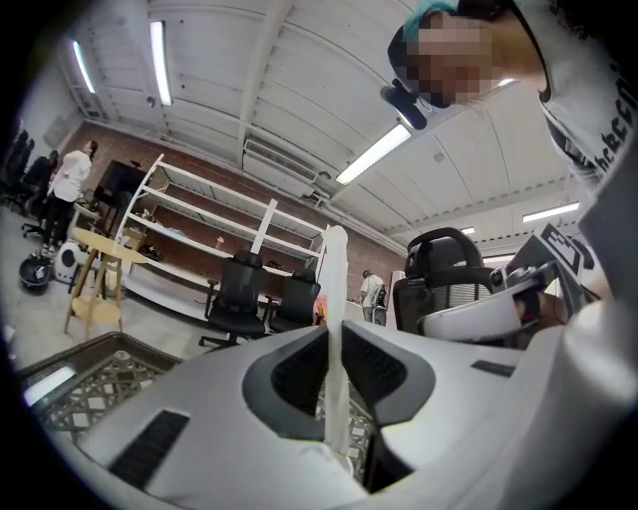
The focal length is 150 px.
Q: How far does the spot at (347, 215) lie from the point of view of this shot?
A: Looks like 107.3 in.
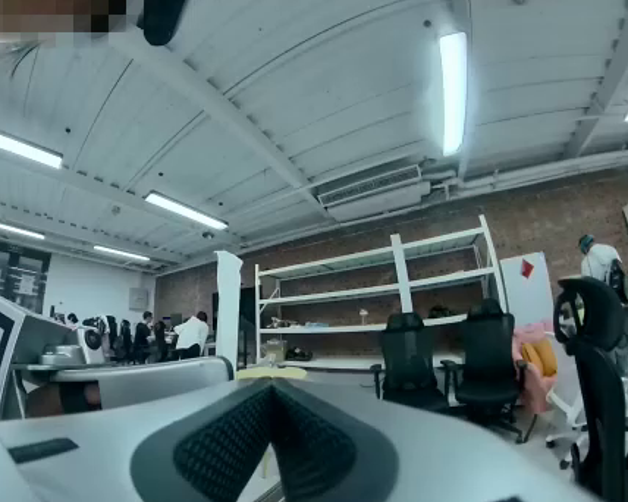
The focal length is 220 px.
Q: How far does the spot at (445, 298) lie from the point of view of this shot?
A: Looks like 90.7 in.
